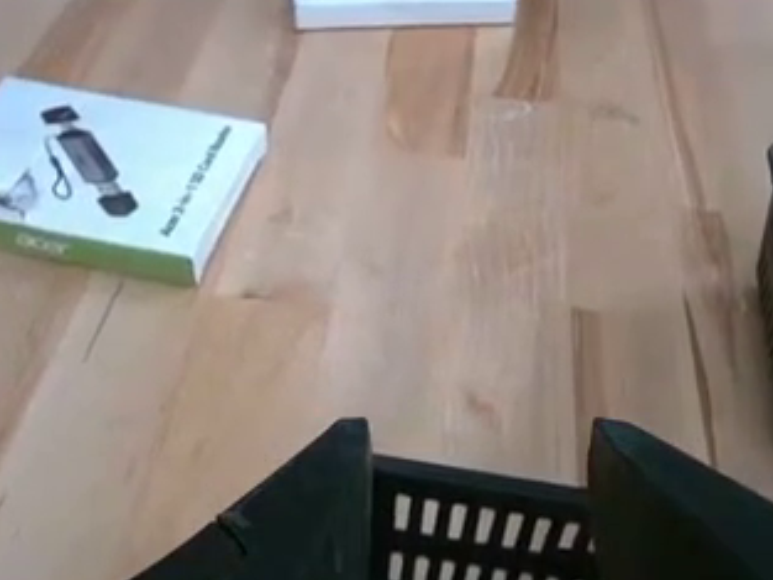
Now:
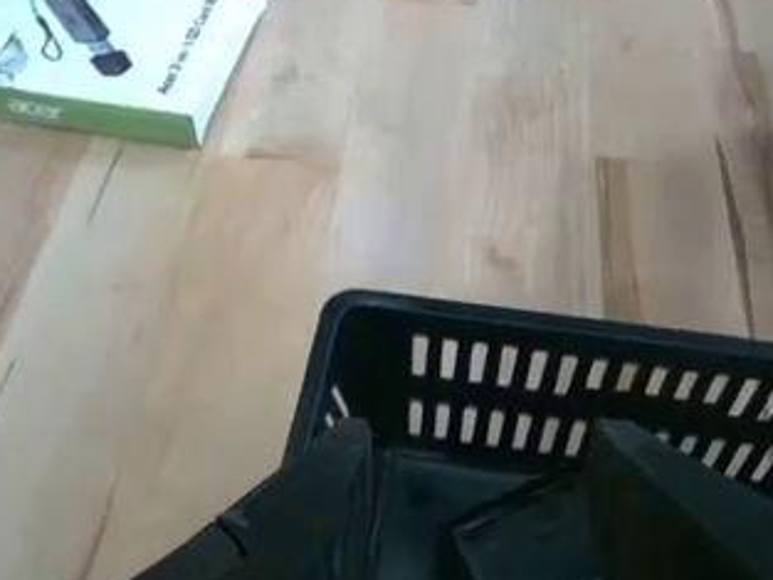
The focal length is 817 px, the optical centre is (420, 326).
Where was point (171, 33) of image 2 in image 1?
[176, 177]
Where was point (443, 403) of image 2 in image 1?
[422, 556]
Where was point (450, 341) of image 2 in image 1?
[431, 502]
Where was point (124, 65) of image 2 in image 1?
[130, 206]
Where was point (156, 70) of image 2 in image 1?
[160, 212]
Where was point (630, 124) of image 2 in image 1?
[604, 277]
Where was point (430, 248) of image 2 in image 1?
[413, 392]
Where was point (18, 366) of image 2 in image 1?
[9, 499]
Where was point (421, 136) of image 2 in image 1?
[407, 283]
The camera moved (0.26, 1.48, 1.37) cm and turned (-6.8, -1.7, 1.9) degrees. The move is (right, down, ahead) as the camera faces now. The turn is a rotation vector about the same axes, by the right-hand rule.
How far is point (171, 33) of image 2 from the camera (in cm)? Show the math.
Same point in image 1: (176, 177)
Lens distortion: small
With the camera's turn undone = (176, 177) rotated by (6.8, 1.7, -1.9) degrees = (189, 84)
Disparity in y = 84 - 33 = 51 px
Pixels from centre = 84 - 326 = -242 px
Depth = (focal length * move down - pixels from centre * move ahead) / disparity = (817 * 1.48 - (-242) * 1.37) / 51 = (1209.16 - (-331.54)) / 51 = 1540.7 / 51 = 30.2 cm
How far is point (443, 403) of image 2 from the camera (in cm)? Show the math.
Same point in image 1: (422, 556)
Lens distortion: small
With the camera's turn undone = (422, 556) rotated by (6.8, 1.7, -1.9) degrees = (452, 454)
Disparity in y = 454 - 403 = 51 px
Pixels from centre = 454 - 326 = 128 px
Depth = (focal length * move down - pixels from centre * move ahead) / disparity = (817 * 1.48 - 128 * 1.37) / 51 = (1209.16 - 175.36) / 51 = 1033.8 / 51 = 20.3 cm
